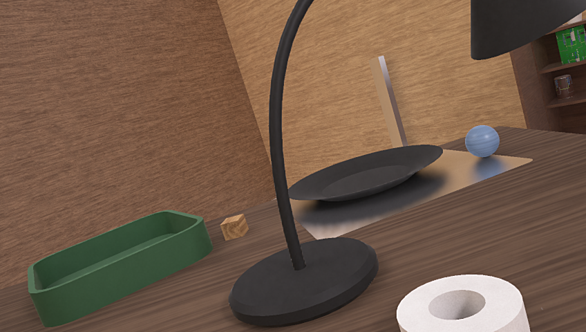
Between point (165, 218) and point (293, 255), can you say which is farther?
point (165, 218)

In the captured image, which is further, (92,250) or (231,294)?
(92,250)

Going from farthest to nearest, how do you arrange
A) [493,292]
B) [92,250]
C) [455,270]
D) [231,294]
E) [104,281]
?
[92,250]
[104,281]
[231,294]
[455,270]
[493,292]

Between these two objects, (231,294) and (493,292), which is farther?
(231,294)

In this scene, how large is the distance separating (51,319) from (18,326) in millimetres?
74

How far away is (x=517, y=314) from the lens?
237 millimetres

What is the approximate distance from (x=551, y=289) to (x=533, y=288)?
1.0 centimetres

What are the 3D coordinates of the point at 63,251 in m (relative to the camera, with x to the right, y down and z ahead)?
(-0.343, 0.128, 0.687)

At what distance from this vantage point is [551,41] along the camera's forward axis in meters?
2.360

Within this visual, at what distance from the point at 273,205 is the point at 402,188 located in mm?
224

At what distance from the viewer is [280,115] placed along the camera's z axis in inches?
14.74

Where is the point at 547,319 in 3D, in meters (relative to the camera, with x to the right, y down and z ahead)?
(0.142, 0.086, 0.256)

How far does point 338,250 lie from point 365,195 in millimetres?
212

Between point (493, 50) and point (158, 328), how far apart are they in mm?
385

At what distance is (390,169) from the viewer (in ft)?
2.282

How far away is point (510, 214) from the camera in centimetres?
40.9

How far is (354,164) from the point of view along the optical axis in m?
0.769

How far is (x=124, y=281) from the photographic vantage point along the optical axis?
521 millimetres

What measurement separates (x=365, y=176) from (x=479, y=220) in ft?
0.971

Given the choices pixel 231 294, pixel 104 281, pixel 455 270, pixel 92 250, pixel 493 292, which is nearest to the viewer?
pixel 493 292

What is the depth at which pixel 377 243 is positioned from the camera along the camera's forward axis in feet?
1.449

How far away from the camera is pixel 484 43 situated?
414 millimetres

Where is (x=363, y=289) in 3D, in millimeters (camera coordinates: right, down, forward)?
(54, 93, 347)
